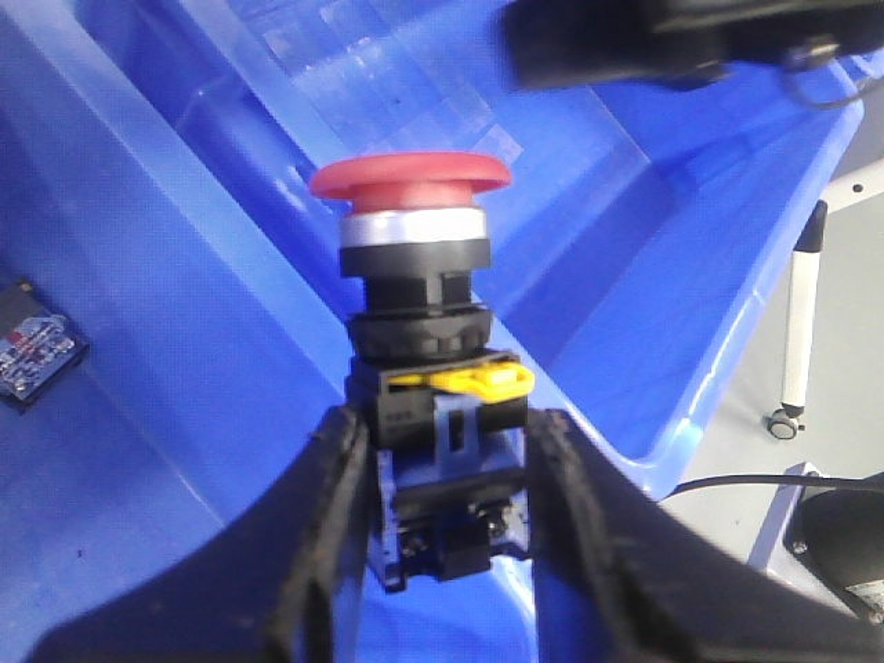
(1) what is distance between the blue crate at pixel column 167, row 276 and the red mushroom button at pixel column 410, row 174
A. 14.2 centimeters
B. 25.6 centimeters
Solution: A
